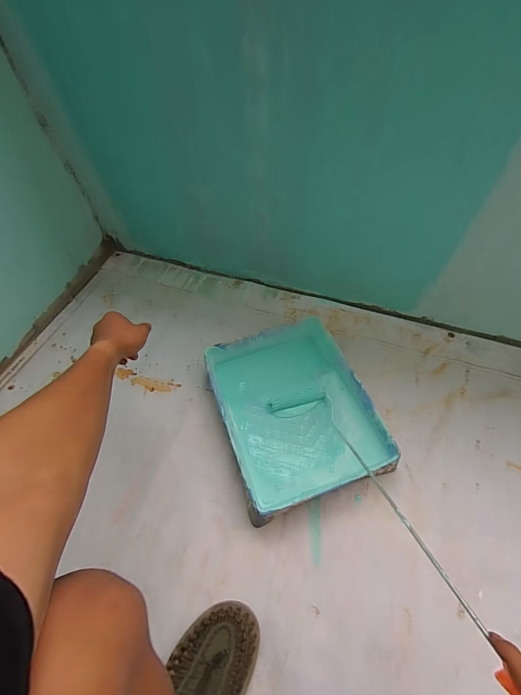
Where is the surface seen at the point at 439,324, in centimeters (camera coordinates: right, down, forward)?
(43.5, -5.5, 77.7)

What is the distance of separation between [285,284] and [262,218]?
0.192 meters

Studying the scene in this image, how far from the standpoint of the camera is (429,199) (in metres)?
0.541

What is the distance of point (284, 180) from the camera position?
630mm

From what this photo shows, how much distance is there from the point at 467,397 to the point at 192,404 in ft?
1.913

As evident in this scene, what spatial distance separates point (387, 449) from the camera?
22.37 inches

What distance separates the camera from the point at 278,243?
74.8 cm

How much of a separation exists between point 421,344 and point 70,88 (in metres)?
0.893

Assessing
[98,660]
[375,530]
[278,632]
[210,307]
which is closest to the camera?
[98,660]

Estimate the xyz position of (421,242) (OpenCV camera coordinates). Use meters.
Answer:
(0.301, -0.197, 0.597)

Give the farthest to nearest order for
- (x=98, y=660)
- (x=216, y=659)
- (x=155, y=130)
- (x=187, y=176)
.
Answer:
1. (x=187, y=176)
2. (x=155, y=130)
3. (x=216, y=659)
4. (x=98, y=660)

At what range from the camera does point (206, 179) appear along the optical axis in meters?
0.683

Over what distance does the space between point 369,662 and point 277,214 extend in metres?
0.779

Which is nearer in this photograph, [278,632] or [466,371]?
[278,632]

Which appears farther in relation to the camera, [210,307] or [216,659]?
[210,307]

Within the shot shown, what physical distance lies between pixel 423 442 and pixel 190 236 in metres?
0.714

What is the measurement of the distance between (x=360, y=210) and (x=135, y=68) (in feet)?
1.537

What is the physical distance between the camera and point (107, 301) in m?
0.834

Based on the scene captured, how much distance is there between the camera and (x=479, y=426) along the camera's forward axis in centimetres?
63.5

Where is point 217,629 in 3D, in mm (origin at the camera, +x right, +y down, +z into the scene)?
(-60, 395, 447)

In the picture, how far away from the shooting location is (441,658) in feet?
1.479

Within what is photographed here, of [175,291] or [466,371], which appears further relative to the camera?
[175,291]

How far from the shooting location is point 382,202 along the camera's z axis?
585 millimetres
